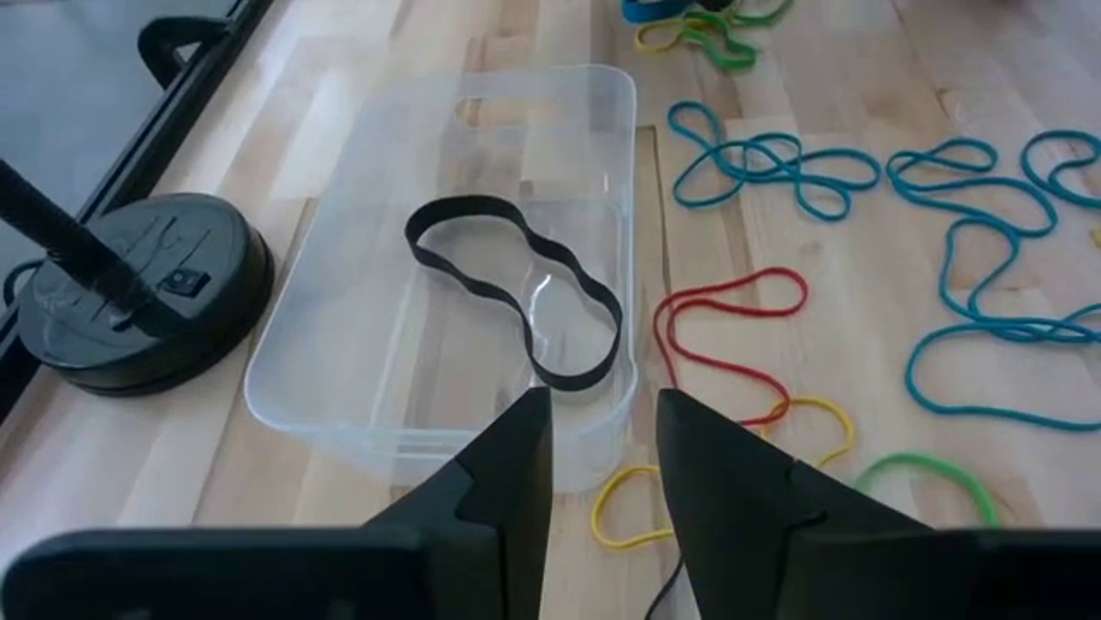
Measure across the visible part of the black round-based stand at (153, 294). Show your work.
True size ≈ 12.8 cm
Endpoints: (35, 275), (263, 313)
Apparent size = √((263 − 35)² + (313 − 275)²) = 231 px
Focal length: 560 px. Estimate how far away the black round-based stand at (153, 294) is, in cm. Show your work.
Distance from the camera = focal length × true size ÷ apparent size = 560 × 12.8 ÷ 231 = 31.0 cm
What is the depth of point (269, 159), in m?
0.400
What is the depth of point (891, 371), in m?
0.251
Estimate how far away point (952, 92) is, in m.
0.346
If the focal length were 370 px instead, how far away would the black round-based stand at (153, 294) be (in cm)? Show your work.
Distance from the camera = focal length × true size ÷ apparent size = 370 × 12.8 ÷ 231 = 20.5 cm
